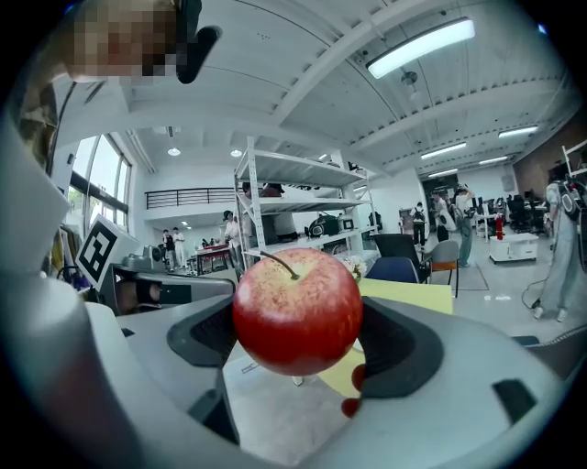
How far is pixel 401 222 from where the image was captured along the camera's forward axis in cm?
487.2

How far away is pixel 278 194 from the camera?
1.842m

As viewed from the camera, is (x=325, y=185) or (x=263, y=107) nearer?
(x=263, y=107)

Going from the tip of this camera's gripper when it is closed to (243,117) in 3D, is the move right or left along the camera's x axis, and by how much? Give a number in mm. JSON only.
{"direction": "left", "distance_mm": 715}

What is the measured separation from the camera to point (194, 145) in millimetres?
4172

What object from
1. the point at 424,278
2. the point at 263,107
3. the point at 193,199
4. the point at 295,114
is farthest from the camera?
the point at 193,199

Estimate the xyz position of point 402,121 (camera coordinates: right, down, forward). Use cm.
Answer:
(197.6, -208.2, 184.7)

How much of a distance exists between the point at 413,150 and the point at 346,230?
380.2cm

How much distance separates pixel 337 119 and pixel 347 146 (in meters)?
0.992

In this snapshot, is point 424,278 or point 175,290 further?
point 424,278

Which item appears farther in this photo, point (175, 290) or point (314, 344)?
point (175, 290)

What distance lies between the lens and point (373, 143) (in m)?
2.487

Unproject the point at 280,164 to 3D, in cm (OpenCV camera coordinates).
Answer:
(-18.2, -67.7, 133.0)

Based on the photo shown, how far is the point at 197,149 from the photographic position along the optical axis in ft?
14.745

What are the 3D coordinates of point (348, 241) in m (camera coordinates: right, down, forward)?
(1.013, 0.217, 2.717)

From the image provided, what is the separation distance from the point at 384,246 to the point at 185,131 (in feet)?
20.290

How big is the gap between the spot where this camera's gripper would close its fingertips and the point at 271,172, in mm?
1626

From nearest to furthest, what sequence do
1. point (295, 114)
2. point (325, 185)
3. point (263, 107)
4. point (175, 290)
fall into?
point (175, 290), point (263, 107), point (295, 114), point (325, 185)

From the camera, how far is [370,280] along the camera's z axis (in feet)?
2.754

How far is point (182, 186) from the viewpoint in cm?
527.0

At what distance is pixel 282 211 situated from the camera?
1811mm

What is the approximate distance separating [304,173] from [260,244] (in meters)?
1.136

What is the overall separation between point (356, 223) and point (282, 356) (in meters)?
2.675

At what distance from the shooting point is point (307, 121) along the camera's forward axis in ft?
6.631

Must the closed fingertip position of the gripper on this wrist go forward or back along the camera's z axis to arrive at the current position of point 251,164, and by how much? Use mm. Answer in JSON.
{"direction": "forward", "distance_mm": 914}

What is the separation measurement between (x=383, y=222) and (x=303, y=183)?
4992 mm

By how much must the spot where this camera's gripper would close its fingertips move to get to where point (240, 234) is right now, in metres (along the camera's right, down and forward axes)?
(-0.631, -0.006, 1.372)
